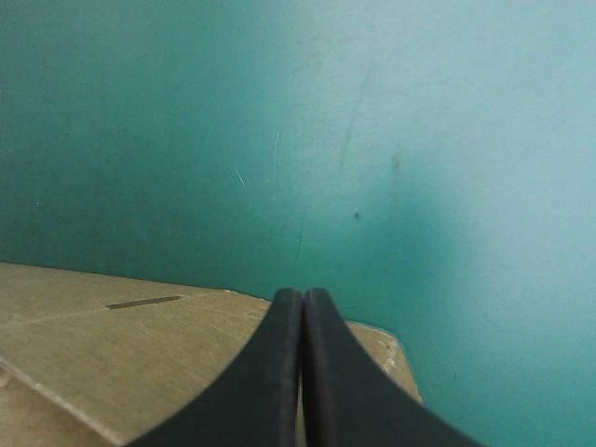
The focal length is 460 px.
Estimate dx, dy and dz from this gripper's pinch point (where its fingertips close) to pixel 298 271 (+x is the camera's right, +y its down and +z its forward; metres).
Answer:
(0.000, 0.010, 0.157)

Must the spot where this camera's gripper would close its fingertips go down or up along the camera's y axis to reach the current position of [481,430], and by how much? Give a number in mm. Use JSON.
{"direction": "down", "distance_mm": 95}

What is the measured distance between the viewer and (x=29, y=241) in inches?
12.70

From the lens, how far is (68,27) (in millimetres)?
306

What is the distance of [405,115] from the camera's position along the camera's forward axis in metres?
0.258

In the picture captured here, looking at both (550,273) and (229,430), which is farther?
(550,273)

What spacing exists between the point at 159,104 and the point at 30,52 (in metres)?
0.102

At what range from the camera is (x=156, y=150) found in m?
0.296

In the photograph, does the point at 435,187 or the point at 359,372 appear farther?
the point at 435,187

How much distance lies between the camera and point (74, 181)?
0.312m

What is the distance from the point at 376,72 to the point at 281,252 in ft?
0.392

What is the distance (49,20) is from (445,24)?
0.252m

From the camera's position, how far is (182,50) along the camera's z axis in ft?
0.945

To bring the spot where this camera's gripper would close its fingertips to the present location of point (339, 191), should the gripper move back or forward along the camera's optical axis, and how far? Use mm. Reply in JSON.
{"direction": "forward", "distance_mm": 147}

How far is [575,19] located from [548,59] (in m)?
0.023

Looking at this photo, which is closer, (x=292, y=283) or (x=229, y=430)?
(x=229, y=430)

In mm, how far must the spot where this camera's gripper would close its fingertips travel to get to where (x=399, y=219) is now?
153

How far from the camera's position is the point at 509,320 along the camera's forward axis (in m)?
0.252

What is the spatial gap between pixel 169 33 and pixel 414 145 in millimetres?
166

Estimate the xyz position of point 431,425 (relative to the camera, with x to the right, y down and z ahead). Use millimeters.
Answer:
(19, 31, 65)

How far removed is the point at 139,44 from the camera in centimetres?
29.5

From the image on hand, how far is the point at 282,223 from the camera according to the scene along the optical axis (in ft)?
0.917

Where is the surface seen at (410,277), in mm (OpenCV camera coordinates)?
(65, 43, 264)

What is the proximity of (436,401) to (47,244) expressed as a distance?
271 mm

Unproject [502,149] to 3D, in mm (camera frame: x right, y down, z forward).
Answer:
(110, -28, 248)
